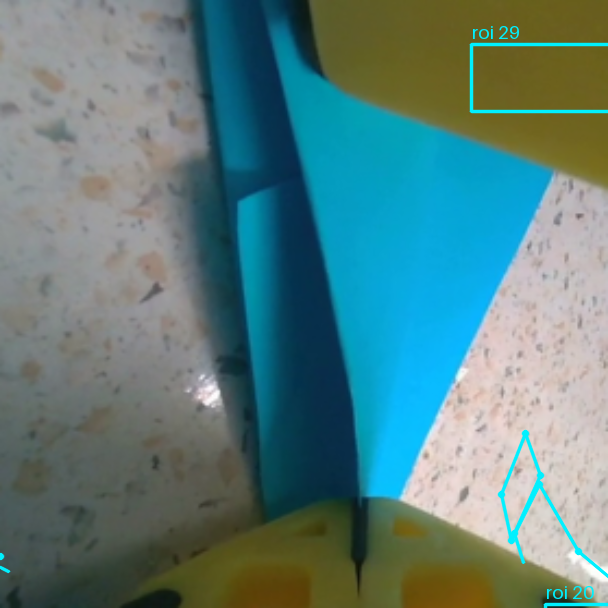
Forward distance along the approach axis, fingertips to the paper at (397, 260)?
approx. 0.018 m
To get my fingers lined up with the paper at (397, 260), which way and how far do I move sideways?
right 0.006 m
